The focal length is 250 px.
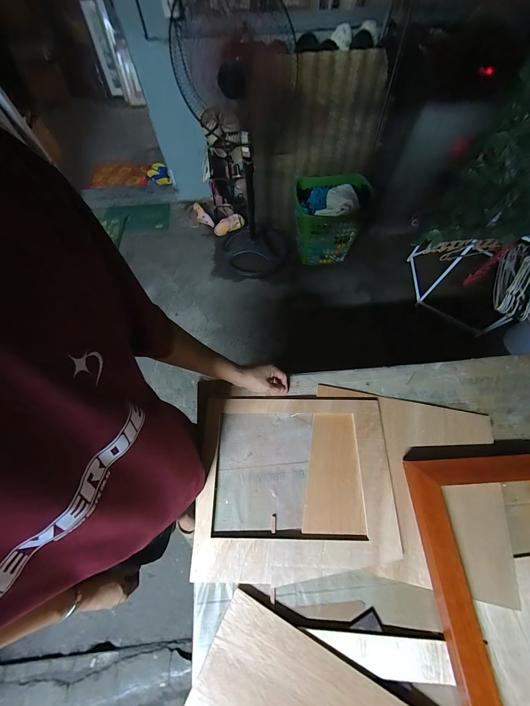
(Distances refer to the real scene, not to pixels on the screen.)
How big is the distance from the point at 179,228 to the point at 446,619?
2206mm

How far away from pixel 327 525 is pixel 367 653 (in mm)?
192

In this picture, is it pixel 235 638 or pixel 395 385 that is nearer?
pixel 235 638

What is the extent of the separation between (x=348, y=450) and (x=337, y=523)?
14.6 cm

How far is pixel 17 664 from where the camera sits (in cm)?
98.8

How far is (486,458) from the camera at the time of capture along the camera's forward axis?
52.1 centimetres

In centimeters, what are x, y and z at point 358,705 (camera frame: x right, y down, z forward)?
(15.2, 57.0, 40.8)

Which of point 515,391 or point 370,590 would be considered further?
point 515,391

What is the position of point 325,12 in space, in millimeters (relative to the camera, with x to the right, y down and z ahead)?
(297, -1660, 1230)

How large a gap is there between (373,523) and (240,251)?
64.40 inches

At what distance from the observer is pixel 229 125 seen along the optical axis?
1262mm

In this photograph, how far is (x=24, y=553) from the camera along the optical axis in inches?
9.28

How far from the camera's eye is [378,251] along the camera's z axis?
1713 millimetres

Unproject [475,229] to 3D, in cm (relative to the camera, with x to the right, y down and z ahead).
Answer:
(67.8, -39.8, 81.2)

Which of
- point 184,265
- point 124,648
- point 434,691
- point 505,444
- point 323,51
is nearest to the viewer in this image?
point 434,691

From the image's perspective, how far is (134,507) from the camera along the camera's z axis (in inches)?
13.33

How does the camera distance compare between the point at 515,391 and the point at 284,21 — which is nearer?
the point at 515,391

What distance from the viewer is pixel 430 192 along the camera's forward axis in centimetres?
134.2

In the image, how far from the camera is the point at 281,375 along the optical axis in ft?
1.95

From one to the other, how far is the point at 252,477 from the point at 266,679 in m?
0.30

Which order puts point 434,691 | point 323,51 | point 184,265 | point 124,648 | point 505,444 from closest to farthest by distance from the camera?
point 434,691, point 505,444, point 124,648, point 323,51, point 184,265

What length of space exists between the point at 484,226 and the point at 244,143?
1.01 meters

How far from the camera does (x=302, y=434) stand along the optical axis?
1.941 ft
